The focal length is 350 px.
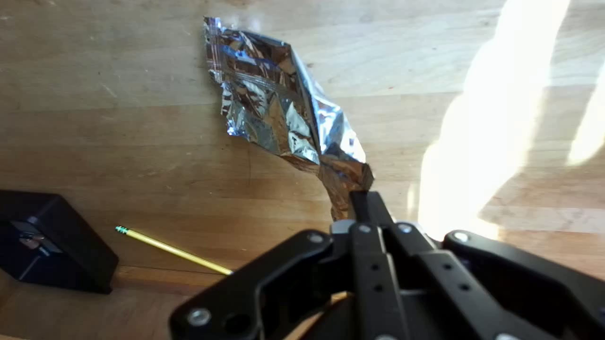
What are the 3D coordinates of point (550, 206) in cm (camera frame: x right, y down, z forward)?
(19.9, 2.8, 28.1)

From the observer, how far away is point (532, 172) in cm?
26.1

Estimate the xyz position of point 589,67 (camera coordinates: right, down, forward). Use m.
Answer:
(0.166, -0.061, 0.202)

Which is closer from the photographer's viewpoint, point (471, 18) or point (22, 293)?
point (471, 18)

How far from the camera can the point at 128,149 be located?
1.113 ft

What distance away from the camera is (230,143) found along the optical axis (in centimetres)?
30.5

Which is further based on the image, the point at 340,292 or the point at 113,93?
the point at 113,93

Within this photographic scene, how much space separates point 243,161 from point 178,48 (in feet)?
0.358

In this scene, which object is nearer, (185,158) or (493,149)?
(493,149)

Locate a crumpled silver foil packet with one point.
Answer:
(278, 103)

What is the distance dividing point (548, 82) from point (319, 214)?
8.47 inches

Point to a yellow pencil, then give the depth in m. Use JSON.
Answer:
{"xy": [175, 250], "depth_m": 0.461}

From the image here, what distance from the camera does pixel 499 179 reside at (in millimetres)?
272

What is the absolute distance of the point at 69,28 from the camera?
256 mm

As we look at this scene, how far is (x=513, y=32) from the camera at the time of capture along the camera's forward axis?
0.198 metres

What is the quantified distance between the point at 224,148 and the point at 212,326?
0.239 meters

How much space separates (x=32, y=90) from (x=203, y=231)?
216mm

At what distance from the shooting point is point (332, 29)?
217 mm

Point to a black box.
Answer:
(52, 243)

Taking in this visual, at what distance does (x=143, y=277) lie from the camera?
0.515 meters
